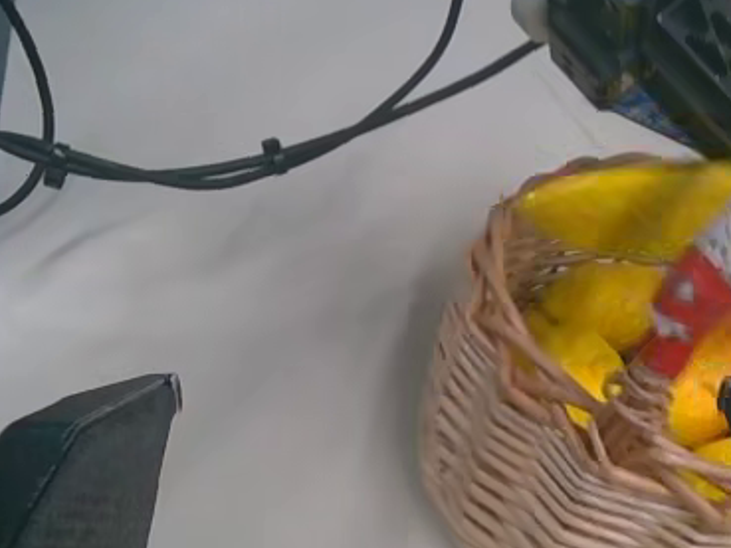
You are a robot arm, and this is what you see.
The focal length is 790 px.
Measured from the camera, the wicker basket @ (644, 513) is 8.5 inches away.
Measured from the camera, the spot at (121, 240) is 16.3 inches away.
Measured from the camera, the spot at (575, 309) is 13.0 inches away.
